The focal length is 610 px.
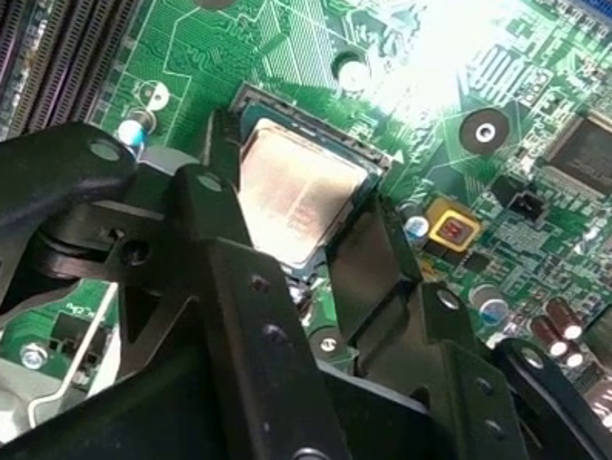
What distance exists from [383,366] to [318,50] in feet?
0.239

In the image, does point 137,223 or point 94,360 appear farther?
point 94,360

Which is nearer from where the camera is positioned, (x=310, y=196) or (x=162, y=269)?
(x=162, y=269)

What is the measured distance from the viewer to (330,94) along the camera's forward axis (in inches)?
5.84

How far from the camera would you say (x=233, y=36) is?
0.456 ft

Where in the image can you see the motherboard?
(264,5)

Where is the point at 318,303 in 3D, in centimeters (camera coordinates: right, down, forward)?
(0.3, 2.1, 17.8)

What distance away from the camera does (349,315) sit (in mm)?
141

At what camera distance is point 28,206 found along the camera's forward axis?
0.084 metres

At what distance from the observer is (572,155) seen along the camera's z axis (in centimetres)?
16.2

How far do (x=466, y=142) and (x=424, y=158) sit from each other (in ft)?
0.036

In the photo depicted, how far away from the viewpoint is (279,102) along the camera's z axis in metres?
0.147

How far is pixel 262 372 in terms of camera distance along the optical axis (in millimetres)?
74

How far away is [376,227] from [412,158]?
0.024 meters

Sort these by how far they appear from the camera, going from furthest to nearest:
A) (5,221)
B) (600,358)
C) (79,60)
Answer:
(600,358)
(79,60)
(5,221)

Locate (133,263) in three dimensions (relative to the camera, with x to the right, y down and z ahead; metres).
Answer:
(-0.032, 0.006, 0.109)

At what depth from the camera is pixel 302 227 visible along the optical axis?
0.157 m

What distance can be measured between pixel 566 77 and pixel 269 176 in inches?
2.97
